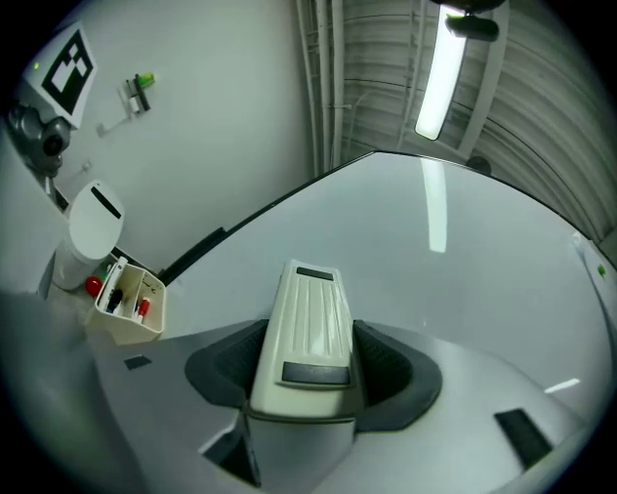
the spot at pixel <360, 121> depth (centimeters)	137.9
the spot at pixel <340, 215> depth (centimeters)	23.4
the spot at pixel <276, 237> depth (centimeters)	23.3
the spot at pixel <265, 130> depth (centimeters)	134.7
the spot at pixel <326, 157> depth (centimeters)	175.8
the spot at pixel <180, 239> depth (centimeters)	139.7
